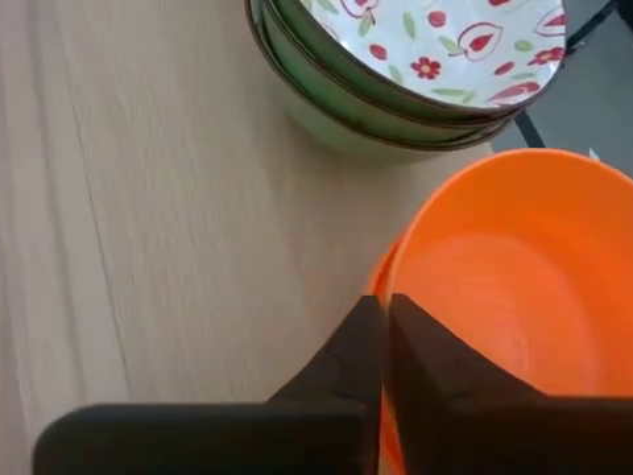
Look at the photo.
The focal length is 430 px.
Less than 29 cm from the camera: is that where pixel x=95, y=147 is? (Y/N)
Y

